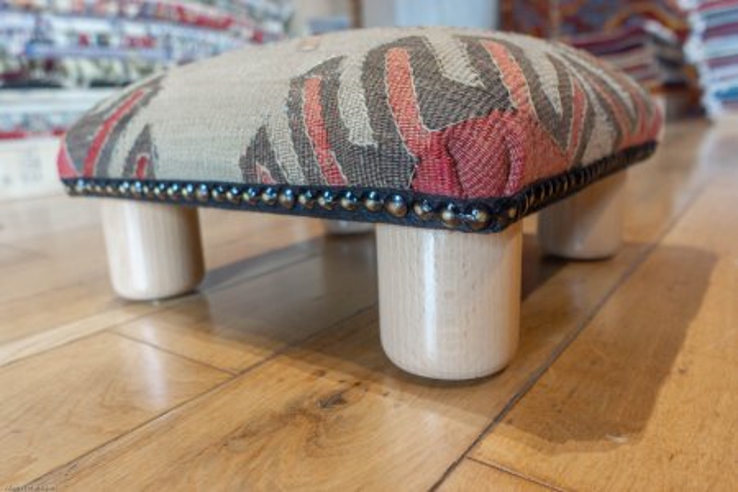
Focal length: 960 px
the decorative studded trim end-to-end length (millimetres):
406
the footstool at <374, 166> real-world length (millimetres):
412
